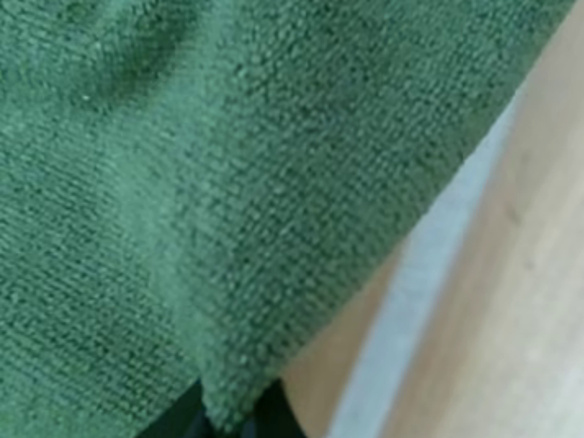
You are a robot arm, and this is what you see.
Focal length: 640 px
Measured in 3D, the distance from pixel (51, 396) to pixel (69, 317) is 0.7 inches.
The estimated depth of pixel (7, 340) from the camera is 5.5 inches.
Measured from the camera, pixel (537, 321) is 6.1 inches away.
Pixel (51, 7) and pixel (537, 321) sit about 5.5 inches from each other.
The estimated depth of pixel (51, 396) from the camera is 5.4 inches.
